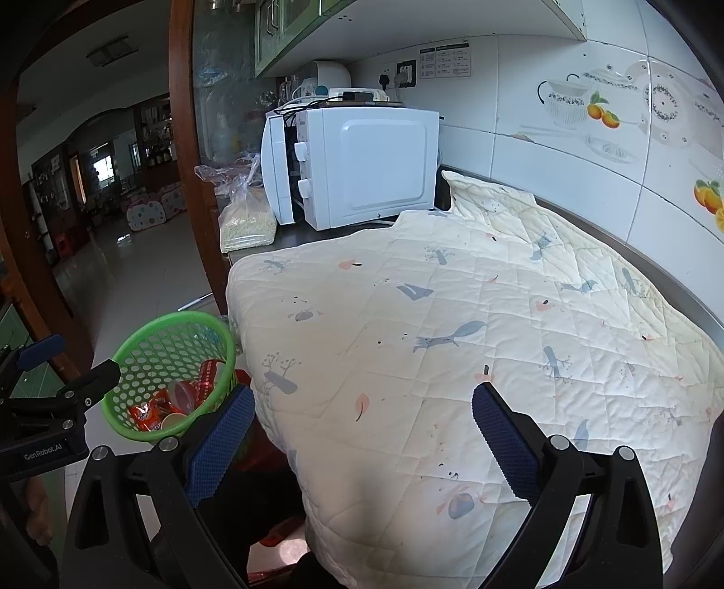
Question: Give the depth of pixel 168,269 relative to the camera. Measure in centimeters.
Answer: about 200.5 cm

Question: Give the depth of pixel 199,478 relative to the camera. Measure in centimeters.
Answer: about 6.1 cm

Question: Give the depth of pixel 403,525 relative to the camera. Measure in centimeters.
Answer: about 15.2 cm

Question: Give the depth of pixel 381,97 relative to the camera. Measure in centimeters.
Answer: about 51.1 cm

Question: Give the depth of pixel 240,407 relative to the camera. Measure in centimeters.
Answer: about 9.5 cm

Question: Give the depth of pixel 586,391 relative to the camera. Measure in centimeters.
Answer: about 22.5 cm

